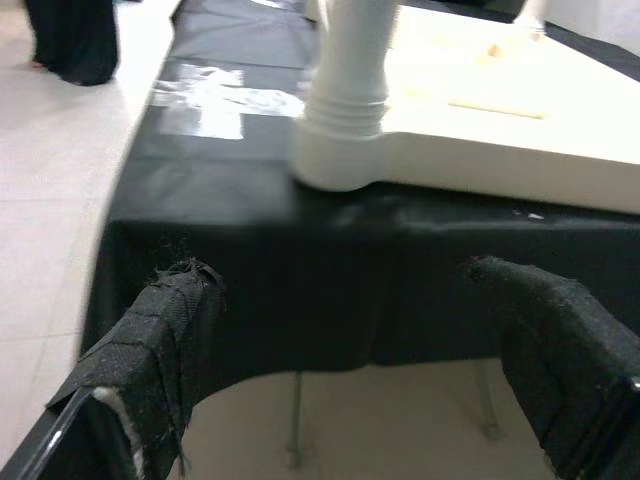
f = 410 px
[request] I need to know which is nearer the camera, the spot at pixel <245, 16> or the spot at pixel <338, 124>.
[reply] the spot at pixel <338, 124>
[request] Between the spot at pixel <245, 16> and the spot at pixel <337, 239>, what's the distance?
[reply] approximately 46.1 centimeters
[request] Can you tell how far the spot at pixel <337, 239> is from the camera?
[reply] approximately 22.5 centimeters
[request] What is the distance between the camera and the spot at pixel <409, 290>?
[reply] approximately 23.7 centimeters
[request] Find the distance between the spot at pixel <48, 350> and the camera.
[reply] approximately 87.0 centimeters
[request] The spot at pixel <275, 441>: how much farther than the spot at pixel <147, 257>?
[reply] approximately 56.7 centimeters
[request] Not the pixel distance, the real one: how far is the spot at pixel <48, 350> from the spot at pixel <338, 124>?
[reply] approximately 93.1 centimeters
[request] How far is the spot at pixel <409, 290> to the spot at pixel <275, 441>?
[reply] approximately 66.6 centimeters
